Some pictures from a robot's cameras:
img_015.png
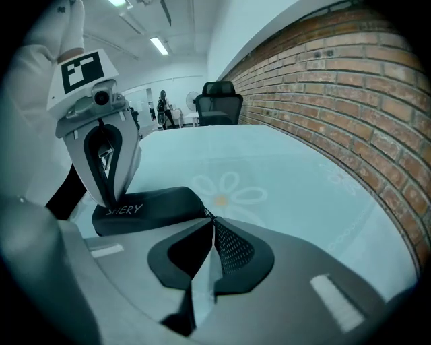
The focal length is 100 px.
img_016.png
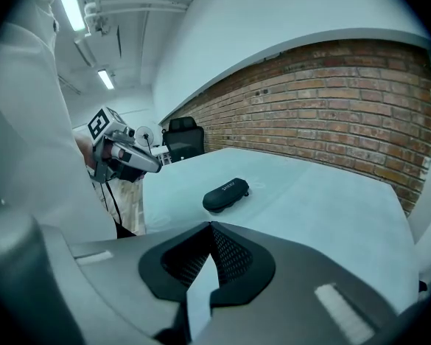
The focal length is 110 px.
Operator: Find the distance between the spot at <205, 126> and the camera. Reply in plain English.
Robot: The spot at <205, 126> has a depth from the camera of 1.468 m.
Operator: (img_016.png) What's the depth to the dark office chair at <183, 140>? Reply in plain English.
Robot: In camera coordinates, the dark office chair at <183, 140> has a depth of 1.303 m.
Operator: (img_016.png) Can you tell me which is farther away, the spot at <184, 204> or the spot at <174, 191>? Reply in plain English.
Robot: Out of the spot at <184, 204> and the spot at <174, 191>, the one further from the camera is the spot at <174, 191>.
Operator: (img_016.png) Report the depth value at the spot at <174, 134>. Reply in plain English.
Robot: Measured from the camera, the spot at <174, 134> is 1.258 m away.
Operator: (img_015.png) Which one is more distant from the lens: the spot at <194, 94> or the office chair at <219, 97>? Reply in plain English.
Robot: For the spot at <194, 94> versus the office chair at <219, 97>, the deeper object is the spot at <194, 94>.
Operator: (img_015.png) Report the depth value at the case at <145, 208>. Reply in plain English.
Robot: The distance between the camera and the case at <145, 208> comes out to 0.092 m.
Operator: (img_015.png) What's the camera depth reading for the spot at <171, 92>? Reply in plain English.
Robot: Relative to the camera, the spot at <171, 92> sits at a depth of 3.430 m.
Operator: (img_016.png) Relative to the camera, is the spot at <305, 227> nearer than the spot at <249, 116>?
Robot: yes
